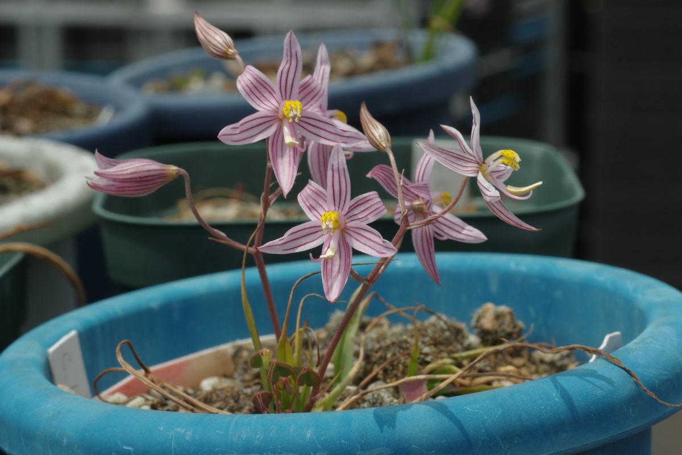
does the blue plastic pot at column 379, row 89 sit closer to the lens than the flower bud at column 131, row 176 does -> no
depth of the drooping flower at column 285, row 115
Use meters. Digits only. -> 0.443
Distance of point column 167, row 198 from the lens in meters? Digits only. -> 0.772
